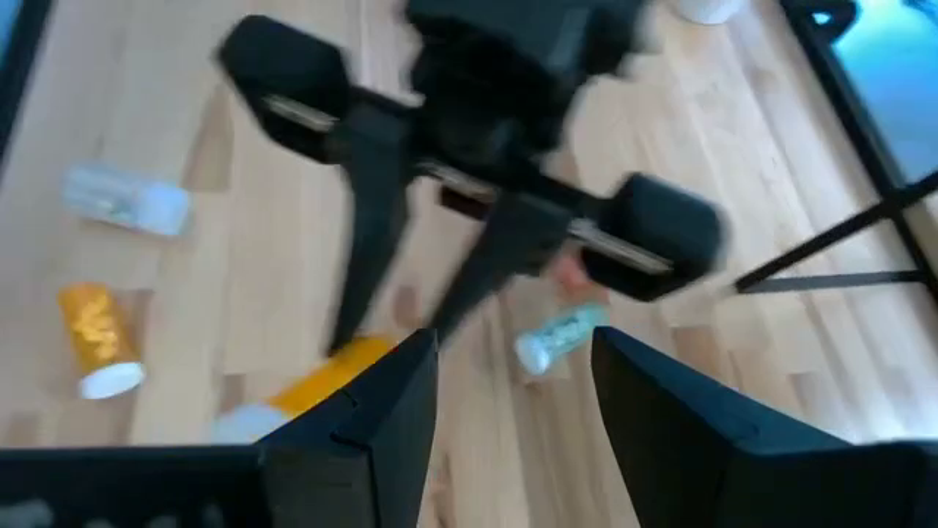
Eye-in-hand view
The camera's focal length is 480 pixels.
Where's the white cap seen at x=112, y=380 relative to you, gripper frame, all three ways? 20.8 cm left; 9.1 cm down; 11.8 cm forward
